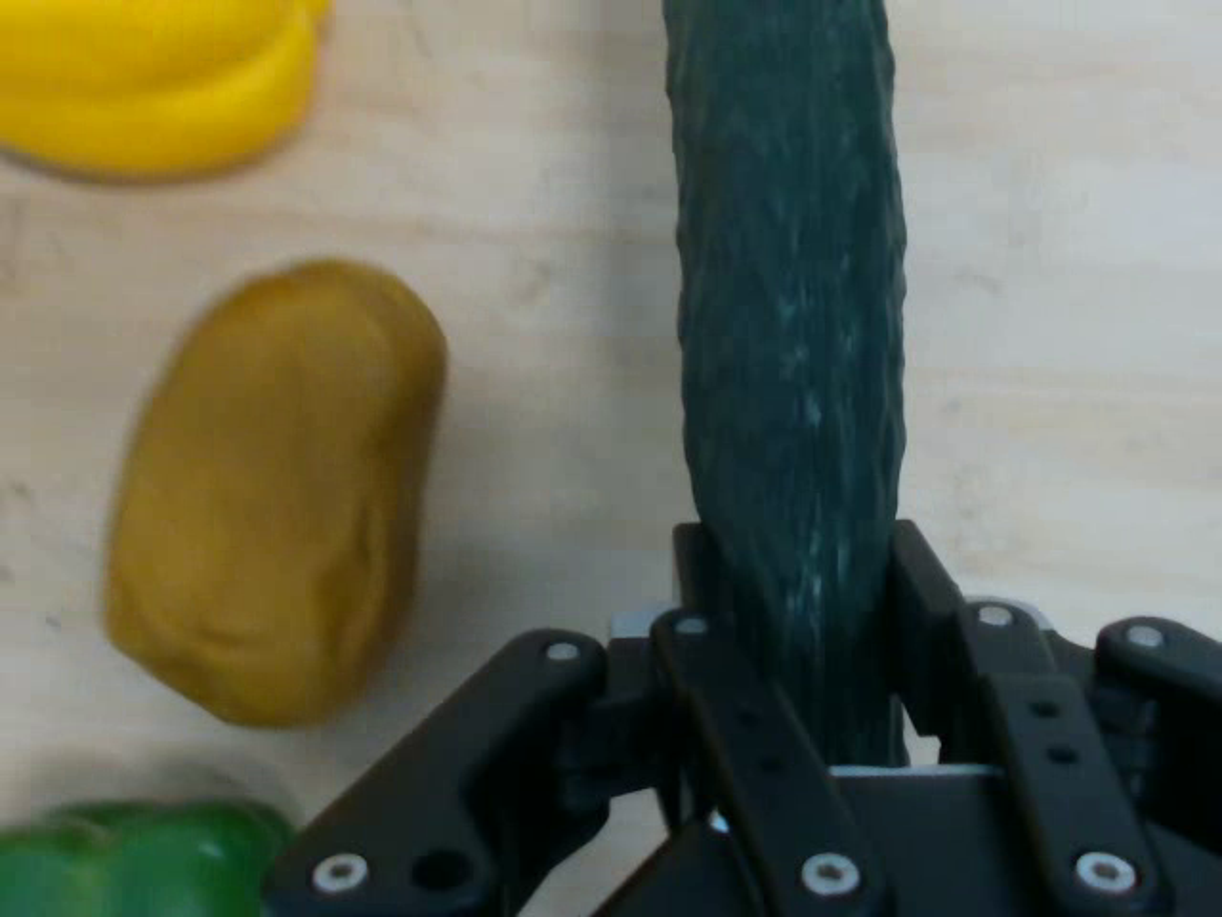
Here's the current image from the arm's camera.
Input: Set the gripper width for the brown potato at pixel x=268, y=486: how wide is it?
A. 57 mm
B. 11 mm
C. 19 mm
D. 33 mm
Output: A
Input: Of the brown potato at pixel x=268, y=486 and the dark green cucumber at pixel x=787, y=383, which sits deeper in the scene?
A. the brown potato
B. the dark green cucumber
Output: A
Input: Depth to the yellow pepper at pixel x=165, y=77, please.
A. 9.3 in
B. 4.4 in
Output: A
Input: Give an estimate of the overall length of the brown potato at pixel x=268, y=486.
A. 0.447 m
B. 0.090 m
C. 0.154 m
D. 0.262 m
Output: B
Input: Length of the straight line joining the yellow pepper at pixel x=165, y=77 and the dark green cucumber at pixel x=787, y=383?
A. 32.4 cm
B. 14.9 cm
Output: B
